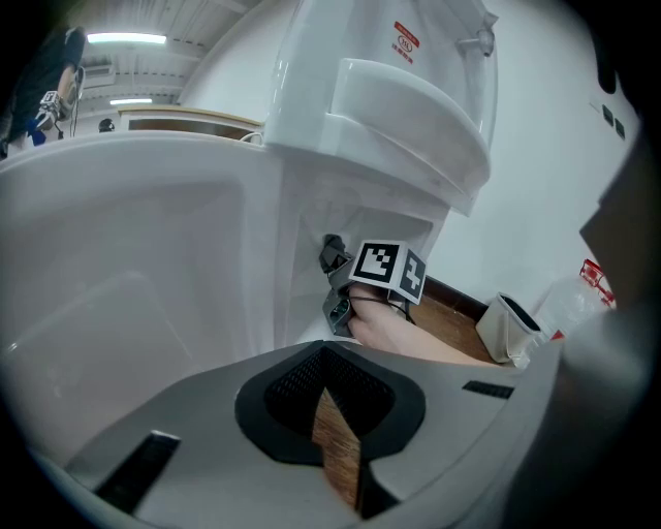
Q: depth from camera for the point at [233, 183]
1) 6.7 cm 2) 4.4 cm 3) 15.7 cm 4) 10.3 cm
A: 1) 6.7 cm
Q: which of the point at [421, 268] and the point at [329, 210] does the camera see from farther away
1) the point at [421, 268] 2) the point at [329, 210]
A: 2) the point at [329, 210]
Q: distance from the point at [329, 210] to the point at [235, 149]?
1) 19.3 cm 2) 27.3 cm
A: 2) 27.3 cm
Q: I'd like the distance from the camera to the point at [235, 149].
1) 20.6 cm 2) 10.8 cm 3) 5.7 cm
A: 3) 5.7 cm
